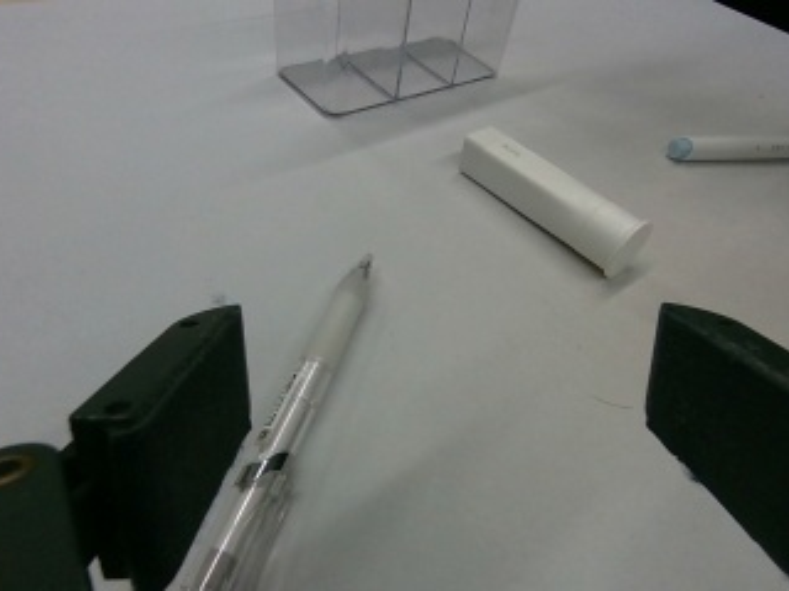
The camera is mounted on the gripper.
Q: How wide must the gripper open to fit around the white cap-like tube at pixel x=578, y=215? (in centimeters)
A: Probably around 2.4cm.
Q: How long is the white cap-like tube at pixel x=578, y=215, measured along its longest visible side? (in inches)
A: About 3.5in.
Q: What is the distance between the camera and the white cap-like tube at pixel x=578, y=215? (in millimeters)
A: 218mm or so.
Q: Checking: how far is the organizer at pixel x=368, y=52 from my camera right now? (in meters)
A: I'd say 0.260m.
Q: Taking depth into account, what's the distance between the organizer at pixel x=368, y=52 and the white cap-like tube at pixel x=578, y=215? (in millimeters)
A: Straight line: 130mm.
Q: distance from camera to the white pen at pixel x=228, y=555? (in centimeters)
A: The camera is 13.2cm from the white pen at pixel x=228, y=555.
